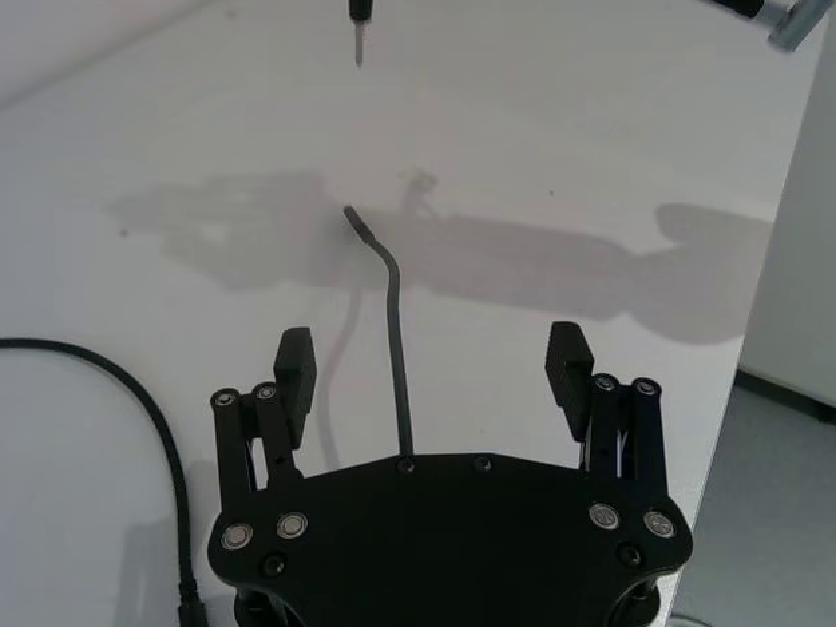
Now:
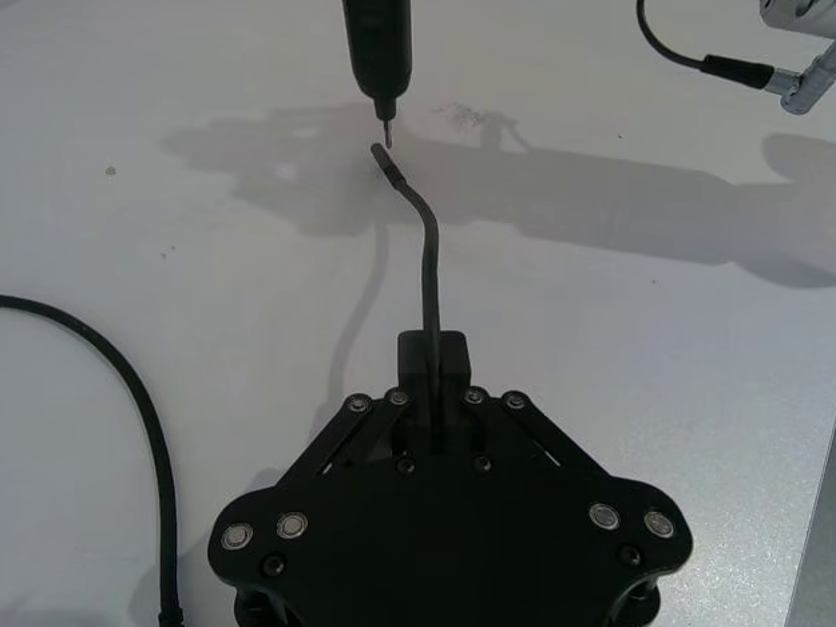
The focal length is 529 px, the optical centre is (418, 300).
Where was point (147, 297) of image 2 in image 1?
[199, 361]
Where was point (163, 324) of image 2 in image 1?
[212, 380]
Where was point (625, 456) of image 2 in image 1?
hidden
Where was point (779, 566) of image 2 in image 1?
hidden
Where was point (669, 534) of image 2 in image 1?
on the gripper
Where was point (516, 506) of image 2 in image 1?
on the gripper
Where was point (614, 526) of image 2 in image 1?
on the gripper
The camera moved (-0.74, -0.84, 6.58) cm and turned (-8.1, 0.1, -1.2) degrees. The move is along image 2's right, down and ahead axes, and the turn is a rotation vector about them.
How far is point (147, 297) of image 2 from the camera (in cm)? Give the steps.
Same point in image 1: (199, 361)
Lens distortion: small
Corrected for the turn = (199, 361) rotated by (8.1, -0.1, 1.2) degrees = (199, 281)
Parallax in x = 199 - 147 = 52 px
Pixels from centre = 199 - 418 = -219 px
Depth = (focal length × move right - pixels from centre × move ahead) / parallax = (529 × (-0.74) - (-219) × 6.58) / 52 = (-391.46 - (-1441.02)) / 52 = 1049.56 / 52 = 20.2 cm
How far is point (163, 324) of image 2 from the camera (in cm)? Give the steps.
Same point in image 1: (212, 380)
Lens distortion: small
Corrected for the turn = (212, 380) rotated by (8.1, -0.1, 1.2) degrees = (212, 300)
Parallax in x = 212 - 163 = 49 px
Pixels from centre = 212 - 418 = -206 px
Depth = (focal length × move right - pixels from centre × move ahead) / parallax = (529 × (-0.74) - (-206) × 6.58) / 49 = (-391.46 - (-1355.48)) / 49 = 964.02 / 49 = 19.7 cm
